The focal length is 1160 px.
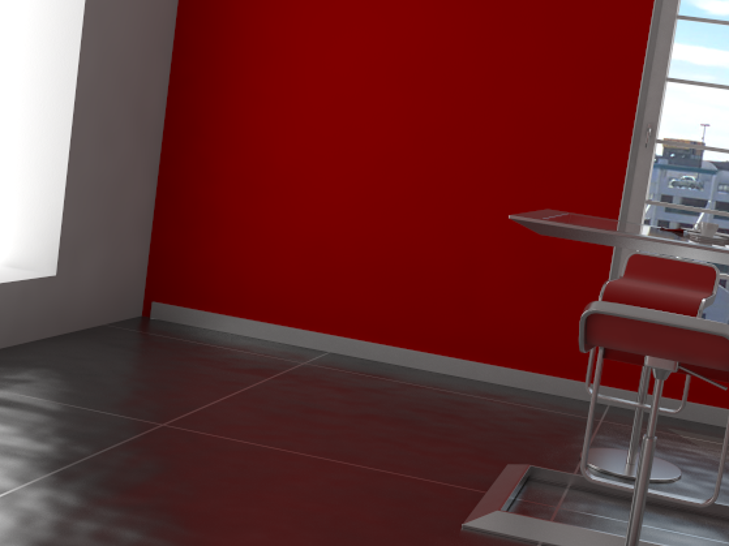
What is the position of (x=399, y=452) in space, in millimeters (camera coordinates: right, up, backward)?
(135, -687, -4410)

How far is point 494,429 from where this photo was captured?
16.3ft

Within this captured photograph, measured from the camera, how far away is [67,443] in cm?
401

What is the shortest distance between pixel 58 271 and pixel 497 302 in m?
2.15

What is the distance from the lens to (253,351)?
596 cm

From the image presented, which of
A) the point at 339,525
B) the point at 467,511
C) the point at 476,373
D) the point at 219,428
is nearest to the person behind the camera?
the point at 339,525

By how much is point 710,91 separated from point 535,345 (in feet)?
5.08

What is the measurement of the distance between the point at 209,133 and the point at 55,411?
7.58ft

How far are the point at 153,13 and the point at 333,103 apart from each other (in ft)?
3.35

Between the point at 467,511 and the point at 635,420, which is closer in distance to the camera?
the point at 467,511

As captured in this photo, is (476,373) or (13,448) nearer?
(13,448)

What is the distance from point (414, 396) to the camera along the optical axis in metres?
5.39

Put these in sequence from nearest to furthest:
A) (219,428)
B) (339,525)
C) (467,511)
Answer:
(339,525), (467,511), (219,428)

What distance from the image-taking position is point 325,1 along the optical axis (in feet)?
19.9

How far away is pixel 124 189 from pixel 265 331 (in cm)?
104

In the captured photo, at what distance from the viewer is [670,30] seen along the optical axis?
5649 millimetres

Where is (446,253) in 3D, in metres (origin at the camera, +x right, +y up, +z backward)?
(0.43, 0.10, -5.97)

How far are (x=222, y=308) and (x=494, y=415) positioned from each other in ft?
6.00

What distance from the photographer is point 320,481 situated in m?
3.93

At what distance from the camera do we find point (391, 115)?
600 centimetres

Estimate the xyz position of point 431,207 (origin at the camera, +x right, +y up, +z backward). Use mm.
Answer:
(345, 337, -5977)

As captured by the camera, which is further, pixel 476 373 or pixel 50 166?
pixel 476 373

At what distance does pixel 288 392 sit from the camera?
5.15 metres
